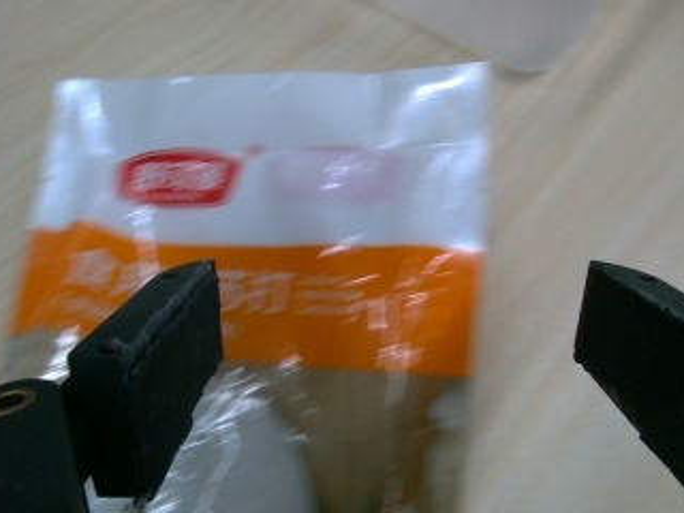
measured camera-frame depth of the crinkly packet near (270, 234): 19.0cm
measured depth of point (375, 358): 16.8cm
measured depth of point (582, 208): 19.5cm
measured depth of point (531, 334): 17.4cm
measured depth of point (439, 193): 20.0cm
